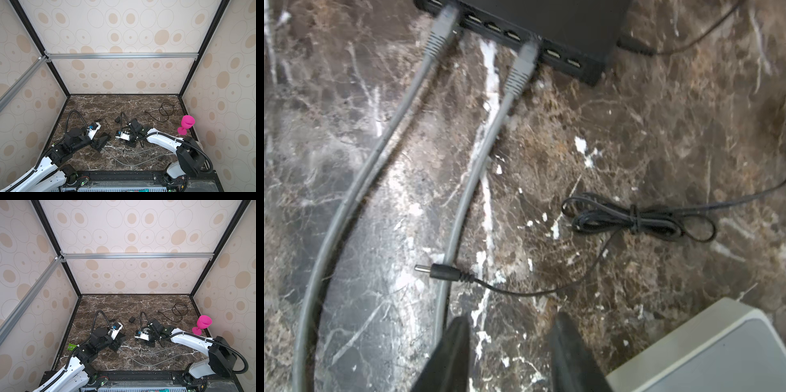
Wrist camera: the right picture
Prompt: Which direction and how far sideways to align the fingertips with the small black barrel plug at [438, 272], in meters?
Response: left: 0.04 m

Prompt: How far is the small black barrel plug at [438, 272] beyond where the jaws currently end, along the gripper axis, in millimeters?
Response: 61 mm

